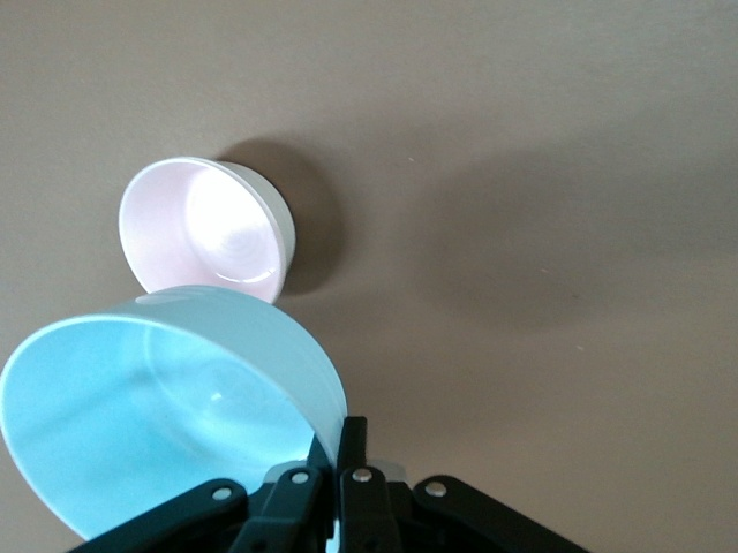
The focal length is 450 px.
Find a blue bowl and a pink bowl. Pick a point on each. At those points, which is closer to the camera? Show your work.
Blue bowl: at (151, 414), depth ≈ 18.8 cm
Pink bowl: at (209, 230), depth ≈ 31.9 cm
Depths: 18.8 < 31.9
Answer: blue bowl
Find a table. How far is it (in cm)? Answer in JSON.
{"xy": [543, 172], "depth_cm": 26.9}
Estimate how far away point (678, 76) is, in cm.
23.3
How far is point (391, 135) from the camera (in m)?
0.28
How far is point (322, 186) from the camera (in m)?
0.31
